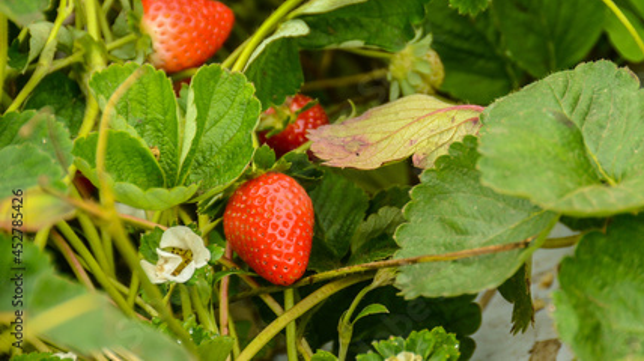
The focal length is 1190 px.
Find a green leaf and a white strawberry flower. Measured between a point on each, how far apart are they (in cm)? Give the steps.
Green leaf: at (583, 143), depth: about 37.2 cm
White strawberry flower: at (176, 256), depth: about 39.3 cm
Difference across the image: about 13.6 cm
Depth difference = 39.3 - 37.2 = 2.1 cm
Total distance = sqrt(difference across the image^2 + depth difference^2) = sqrt(13.6^2 + 2.1^2) = 13.8 cm
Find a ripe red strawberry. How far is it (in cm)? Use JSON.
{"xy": [271, 226], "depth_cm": 41.2}
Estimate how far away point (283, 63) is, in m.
0.470
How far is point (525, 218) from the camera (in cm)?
37.8
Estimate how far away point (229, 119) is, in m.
0.415
